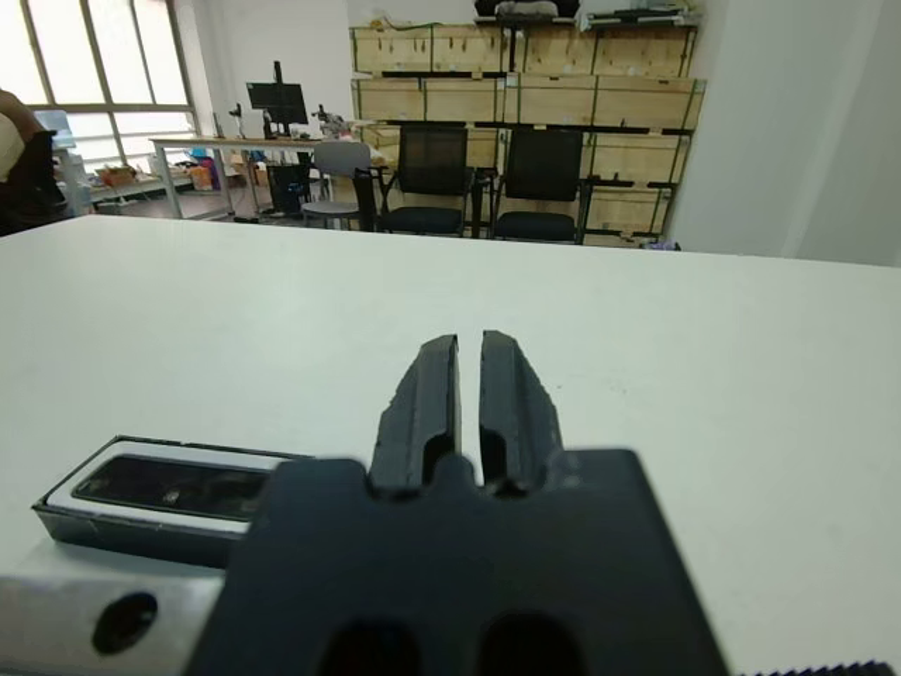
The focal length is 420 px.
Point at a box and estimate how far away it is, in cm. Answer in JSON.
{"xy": [64, 509], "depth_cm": 17.0}
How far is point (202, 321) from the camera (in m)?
0.38
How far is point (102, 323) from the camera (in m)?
0.37
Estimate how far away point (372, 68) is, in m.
2.75
